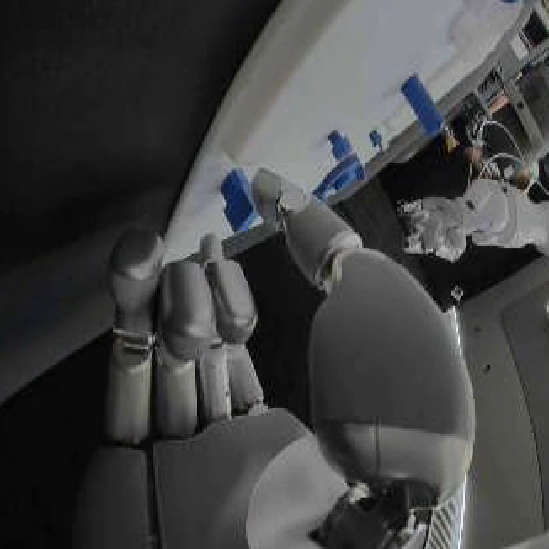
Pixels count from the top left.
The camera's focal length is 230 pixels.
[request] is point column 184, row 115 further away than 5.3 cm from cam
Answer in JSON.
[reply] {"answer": true}
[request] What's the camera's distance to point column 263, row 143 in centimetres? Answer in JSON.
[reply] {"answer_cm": 9.4}
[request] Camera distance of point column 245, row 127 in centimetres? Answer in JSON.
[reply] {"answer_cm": 8.3}
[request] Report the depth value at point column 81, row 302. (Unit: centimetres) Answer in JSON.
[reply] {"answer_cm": 12.2}
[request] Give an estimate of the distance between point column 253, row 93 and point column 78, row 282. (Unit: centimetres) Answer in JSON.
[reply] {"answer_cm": 12.7}
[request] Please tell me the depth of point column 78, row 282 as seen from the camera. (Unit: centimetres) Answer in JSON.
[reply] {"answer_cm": 10.4}
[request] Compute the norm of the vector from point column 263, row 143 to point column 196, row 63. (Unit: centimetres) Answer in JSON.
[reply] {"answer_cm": 4.0}
